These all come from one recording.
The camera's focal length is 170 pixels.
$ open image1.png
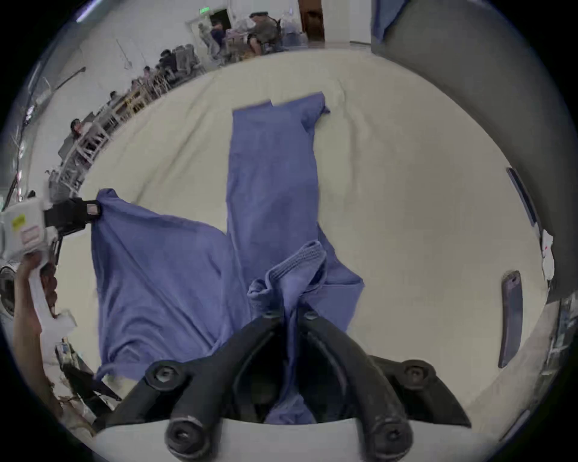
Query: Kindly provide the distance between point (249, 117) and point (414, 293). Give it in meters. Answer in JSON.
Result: {"estimate_m": 0.374}
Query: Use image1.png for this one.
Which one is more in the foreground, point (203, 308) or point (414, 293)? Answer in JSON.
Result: {"estimate": "point (414, 293)"}
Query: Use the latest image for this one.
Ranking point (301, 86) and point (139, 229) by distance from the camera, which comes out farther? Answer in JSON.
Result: {"estimate": "point (301, 86)"}
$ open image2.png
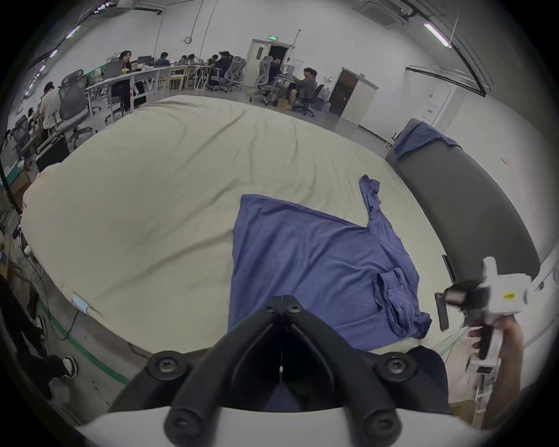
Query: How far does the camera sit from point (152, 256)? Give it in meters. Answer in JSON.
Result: {"estimate_m": 0.244}
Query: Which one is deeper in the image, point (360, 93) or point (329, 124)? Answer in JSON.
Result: {"estimate": "point (360, 93)"}
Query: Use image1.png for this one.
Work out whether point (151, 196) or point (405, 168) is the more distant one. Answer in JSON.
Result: {"estimate": "point (151, 196)"}
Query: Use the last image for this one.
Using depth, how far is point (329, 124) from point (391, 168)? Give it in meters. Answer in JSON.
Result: {"estimate_m": 3.520}
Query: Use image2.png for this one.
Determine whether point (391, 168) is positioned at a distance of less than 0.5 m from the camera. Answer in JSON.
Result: {"estimate": false}
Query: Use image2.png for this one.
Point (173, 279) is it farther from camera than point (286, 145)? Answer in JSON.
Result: {"estimate": false}
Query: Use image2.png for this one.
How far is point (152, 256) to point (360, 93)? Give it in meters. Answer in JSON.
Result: {"estimate_m": 7.829}
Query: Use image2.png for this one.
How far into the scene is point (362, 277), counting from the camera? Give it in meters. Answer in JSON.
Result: {"estimate_m": 0.353}
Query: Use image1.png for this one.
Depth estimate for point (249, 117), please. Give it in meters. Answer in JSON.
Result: {"estimate_m": 0.280}
